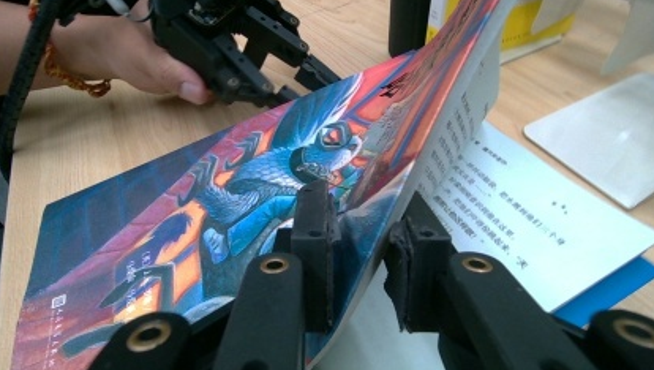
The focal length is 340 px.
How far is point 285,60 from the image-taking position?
0.262 meters

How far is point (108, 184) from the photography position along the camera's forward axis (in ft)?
0.611

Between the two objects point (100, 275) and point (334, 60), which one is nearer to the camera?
point (100, 275)

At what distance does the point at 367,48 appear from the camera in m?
0.346

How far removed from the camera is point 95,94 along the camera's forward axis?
300mm

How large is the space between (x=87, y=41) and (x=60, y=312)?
0.716 feet

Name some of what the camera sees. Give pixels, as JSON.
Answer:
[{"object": "white printed pages", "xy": [506, 203]}]

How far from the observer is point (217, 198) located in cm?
16.7

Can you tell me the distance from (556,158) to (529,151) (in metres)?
0.017

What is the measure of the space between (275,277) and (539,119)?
0.845 feet

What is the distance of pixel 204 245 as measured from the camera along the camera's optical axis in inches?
5.53

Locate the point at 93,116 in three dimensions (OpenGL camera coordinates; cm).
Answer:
(-21.4, 6.3, -31.5)

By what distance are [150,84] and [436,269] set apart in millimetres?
256

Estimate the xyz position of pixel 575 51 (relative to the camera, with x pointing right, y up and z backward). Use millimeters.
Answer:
(225, 121, -307)

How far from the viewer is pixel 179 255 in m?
0.139

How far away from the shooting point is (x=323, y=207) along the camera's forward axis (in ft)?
0.292

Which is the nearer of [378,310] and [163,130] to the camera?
[378,310]

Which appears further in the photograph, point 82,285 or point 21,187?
point 21,187
